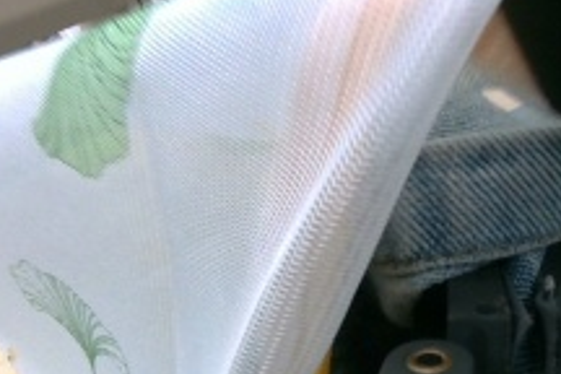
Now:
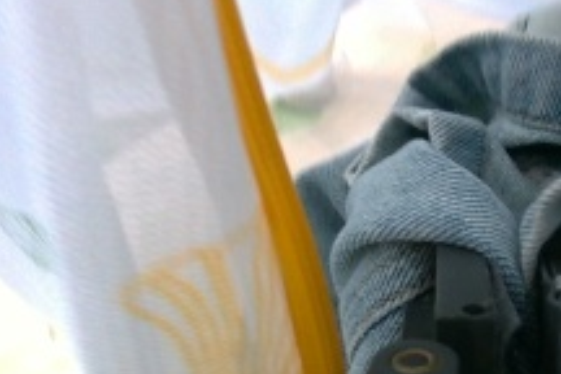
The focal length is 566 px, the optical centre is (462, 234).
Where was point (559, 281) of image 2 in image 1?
on the gripper
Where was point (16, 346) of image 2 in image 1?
out of view
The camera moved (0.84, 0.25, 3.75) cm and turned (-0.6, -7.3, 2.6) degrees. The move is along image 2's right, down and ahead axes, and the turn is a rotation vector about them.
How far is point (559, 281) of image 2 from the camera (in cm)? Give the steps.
Match in image 1: it moves with the camera, so can't triangulate
Depth by eye ~ 8.7 cm
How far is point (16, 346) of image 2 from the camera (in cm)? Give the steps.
Match in image 1: out of view, so can't triangulate
Depth by eye ~ 29.6 cm
